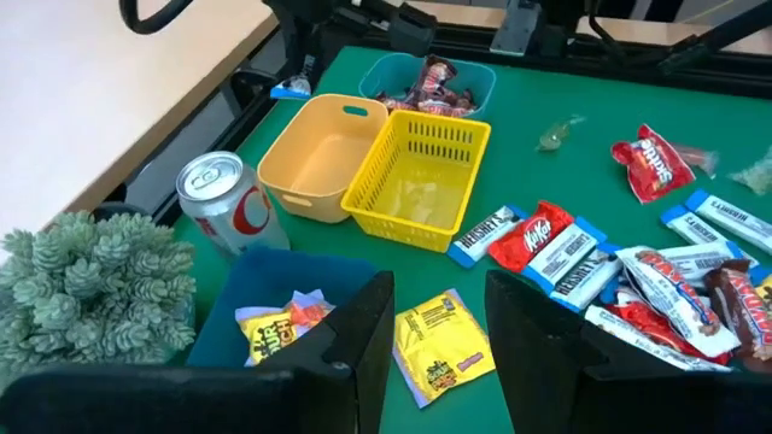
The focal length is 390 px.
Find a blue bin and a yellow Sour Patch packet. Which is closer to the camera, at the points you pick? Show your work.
Blue bin: at (392, 74), depth ~ 52.5 cm
Yellow Sour Patch packet: at (443, 356), depth ~ 32.1 cm
Depths: 32.1 < 52.5
Answer: yellow Sour Patch packet
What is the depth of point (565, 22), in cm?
52.5
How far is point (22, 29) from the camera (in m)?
0.751
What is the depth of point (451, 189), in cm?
43.9
